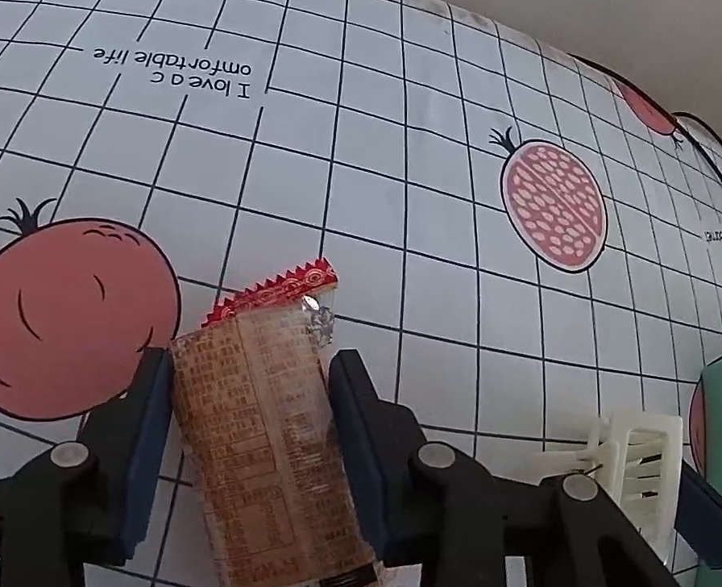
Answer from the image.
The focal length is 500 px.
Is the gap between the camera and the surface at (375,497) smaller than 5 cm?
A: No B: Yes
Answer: A
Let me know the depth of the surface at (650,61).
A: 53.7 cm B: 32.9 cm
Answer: B
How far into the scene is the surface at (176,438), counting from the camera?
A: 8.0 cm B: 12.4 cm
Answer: B
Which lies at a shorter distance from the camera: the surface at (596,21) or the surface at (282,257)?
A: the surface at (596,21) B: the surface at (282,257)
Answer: B
